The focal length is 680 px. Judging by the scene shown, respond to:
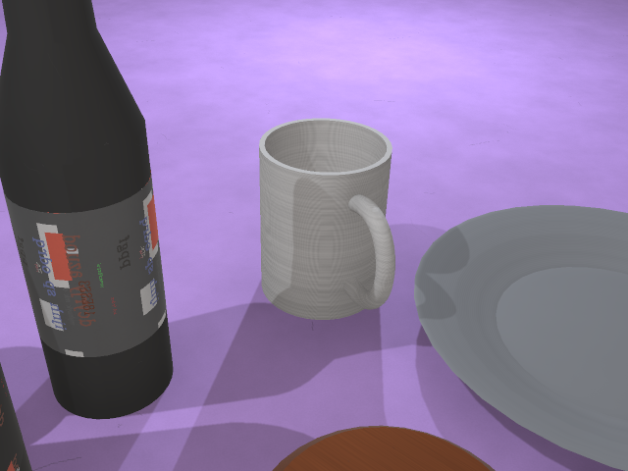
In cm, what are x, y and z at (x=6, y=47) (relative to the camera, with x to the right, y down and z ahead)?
(-11.3, -6.9, 25.0)

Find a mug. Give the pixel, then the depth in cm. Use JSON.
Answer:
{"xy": [325, 218], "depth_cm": 35.6}

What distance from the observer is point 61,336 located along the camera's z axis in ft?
0.983

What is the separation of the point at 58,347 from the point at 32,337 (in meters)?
0.080

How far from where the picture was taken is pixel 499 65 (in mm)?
791

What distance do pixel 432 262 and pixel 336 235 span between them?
78 millimetres

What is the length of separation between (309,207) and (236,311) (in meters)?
0.085

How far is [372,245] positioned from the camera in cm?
38.1

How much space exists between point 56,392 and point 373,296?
0.163 meters

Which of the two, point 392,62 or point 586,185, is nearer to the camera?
point 586,185

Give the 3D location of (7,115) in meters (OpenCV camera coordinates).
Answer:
(-0.114, -0.045, 0.252)

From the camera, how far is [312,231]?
0.361 m

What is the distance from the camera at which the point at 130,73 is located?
28.89 inches

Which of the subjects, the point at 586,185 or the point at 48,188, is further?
the point at 586,185

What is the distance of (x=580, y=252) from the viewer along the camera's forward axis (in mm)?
446

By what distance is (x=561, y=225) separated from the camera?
0.459 metres

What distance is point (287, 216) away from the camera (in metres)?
0.362
